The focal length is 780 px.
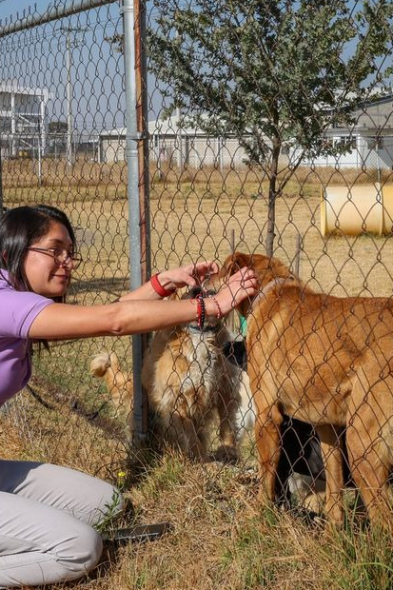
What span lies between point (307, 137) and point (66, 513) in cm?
189

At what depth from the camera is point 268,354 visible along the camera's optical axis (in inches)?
147

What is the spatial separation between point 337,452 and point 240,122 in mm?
1656

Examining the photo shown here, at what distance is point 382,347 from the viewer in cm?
324

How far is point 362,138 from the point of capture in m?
3.36

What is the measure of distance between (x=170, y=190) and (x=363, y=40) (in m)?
1.71

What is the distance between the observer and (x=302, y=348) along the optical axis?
11.6ft

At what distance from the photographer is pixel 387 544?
2668mm

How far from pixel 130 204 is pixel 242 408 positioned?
1.61 meters

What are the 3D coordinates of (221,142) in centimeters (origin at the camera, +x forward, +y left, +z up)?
(338, -11, 67)

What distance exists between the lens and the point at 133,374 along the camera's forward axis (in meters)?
3.88

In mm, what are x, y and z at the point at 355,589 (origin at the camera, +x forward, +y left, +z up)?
(2548, -499, -927)

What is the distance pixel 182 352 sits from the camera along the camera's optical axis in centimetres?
414

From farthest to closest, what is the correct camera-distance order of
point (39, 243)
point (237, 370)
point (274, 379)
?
point (237, 370)
point (274, 379)
point (39, 243)

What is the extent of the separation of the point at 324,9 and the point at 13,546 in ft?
8.22

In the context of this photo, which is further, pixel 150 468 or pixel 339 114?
pixel 150 468

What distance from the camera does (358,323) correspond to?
336 cm

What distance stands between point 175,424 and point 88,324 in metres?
1.52

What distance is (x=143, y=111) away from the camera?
3.52 m

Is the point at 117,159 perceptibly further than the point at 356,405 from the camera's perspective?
Yes

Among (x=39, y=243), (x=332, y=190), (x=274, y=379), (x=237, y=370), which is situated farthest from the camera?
(x=332, y=190)

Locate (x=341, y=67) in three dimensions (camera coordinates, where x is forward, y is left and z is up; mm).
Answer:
(3361, -626, 987)
